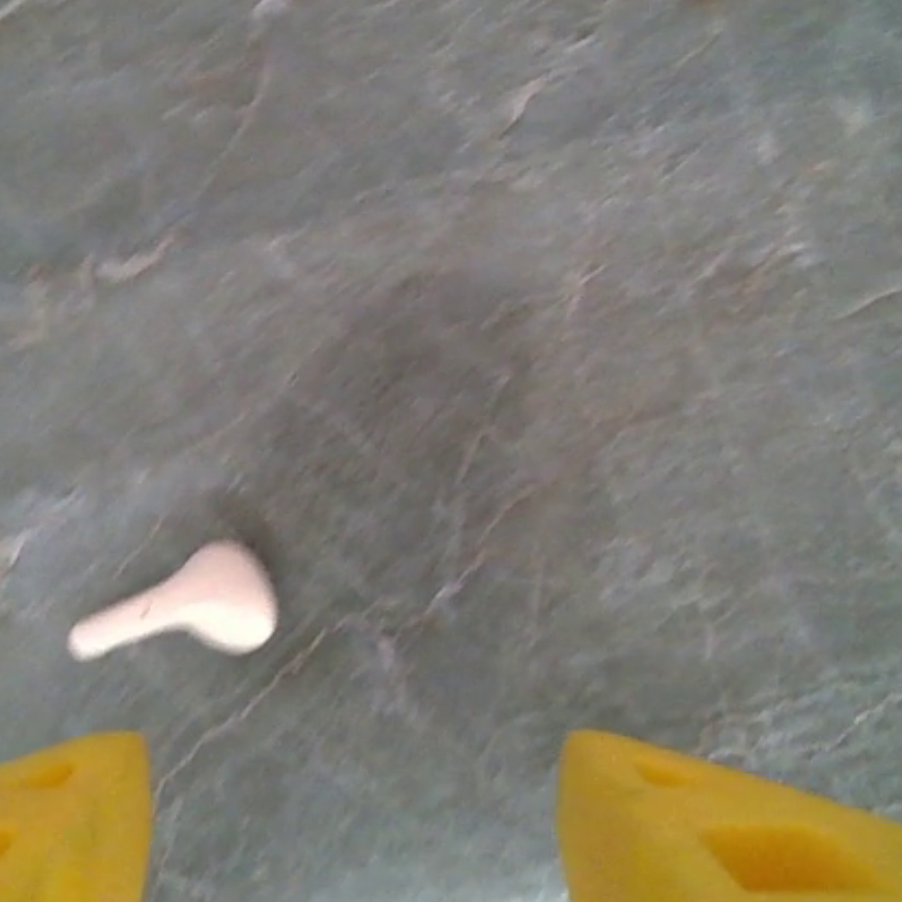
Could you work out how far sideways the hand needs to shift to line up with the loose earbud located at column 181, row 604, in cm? Left by 2.6 cm
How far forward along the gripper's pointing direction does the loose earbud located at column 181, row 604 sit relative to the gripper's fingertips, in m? Approx. 0.036 m
